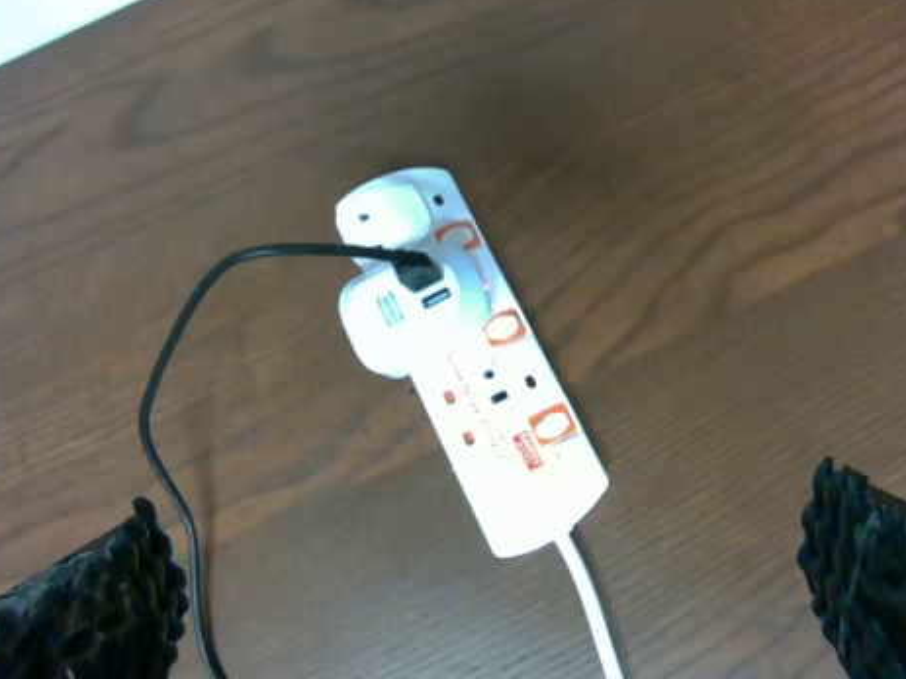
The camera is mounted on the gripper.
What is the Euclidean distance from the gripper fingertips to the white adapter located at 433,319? It's 20.1 centimeters.
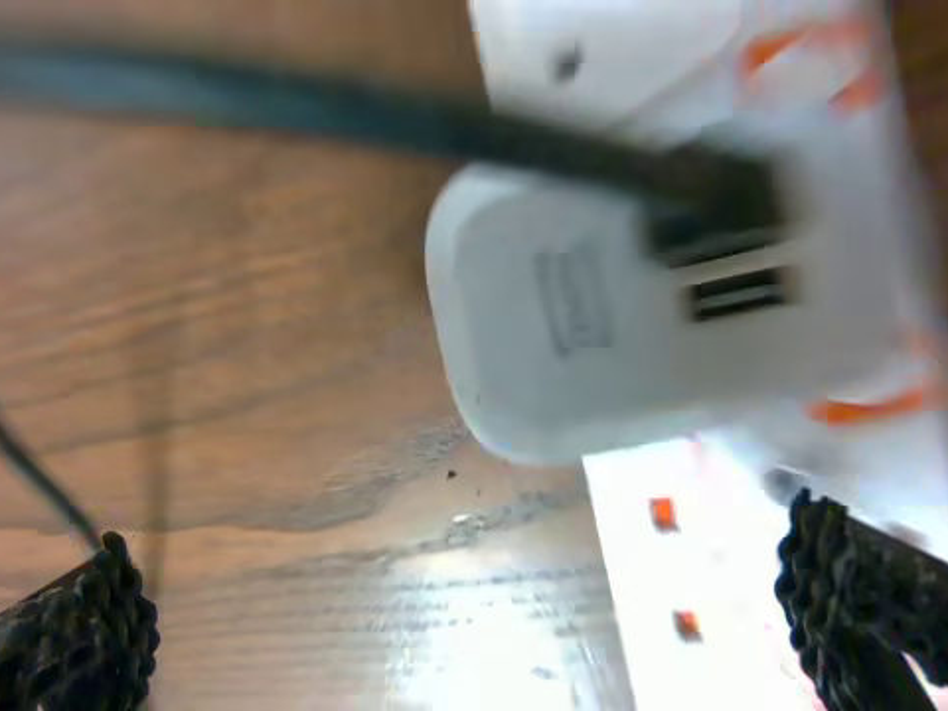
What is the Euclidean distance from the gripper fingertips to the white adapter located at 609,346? It's 4.3 centimeters.
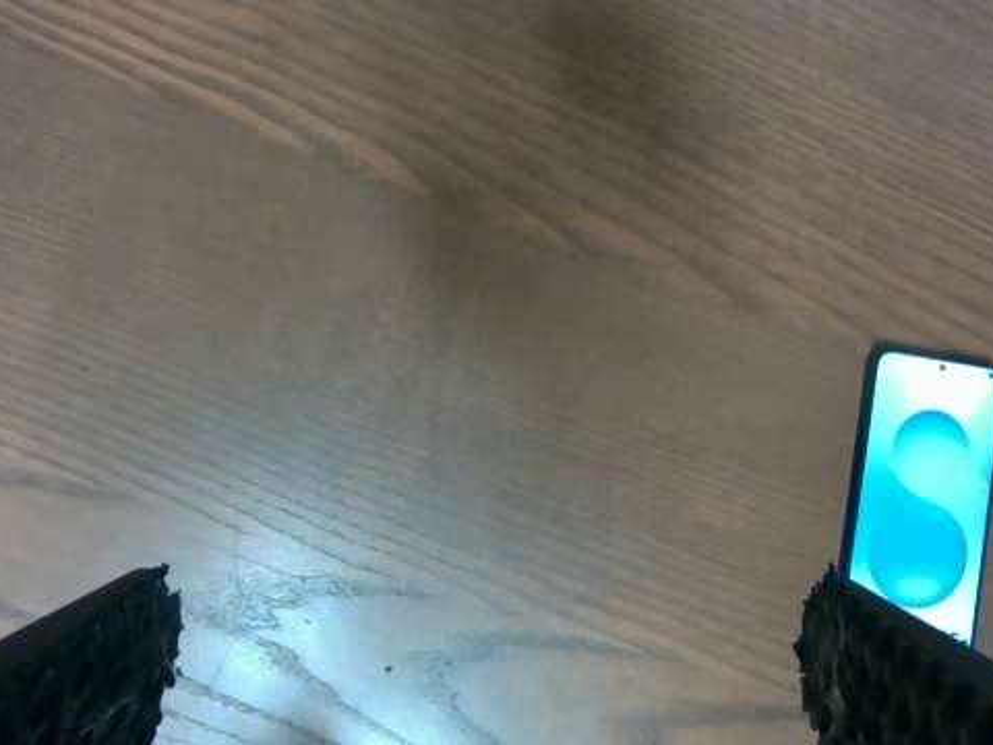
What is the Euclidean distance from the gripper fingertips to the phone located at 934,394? It's 33.9 centimeters.
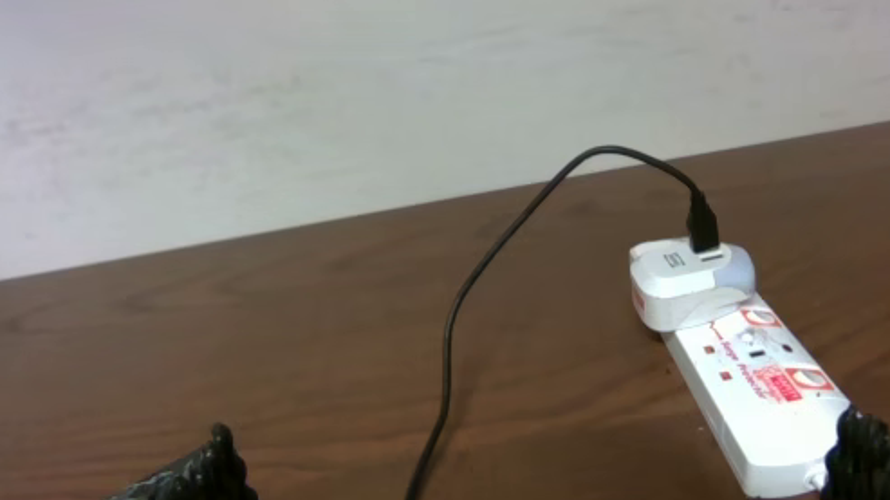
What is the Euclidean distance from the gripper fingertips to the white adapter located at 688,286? It's 25.4 centimeters.
